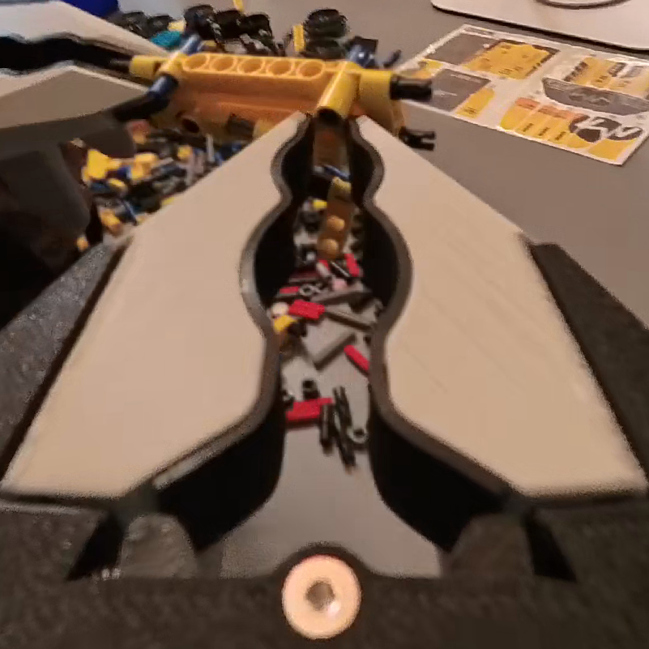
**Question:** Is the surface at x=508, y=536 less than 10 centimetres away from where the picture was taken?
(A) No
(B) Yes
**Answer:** B

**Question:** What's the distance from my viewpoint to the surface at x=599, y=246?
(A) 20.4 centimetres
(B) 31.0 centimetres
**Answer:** B

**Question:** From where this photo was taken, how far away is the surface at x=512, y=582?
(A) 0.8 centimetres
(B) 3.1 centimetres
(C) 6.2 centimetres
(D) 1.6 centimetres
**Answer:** C

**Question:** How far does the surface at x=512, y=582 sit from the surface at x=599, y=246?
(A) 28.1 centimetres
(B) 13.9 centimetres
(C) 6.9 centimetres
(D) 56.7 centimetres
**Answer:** A

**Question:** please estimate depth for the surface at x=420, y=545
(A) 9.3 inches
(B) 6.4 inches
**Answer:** A

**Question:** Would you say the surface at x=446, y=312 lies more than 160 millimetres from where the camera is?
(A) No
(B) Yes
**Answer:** A

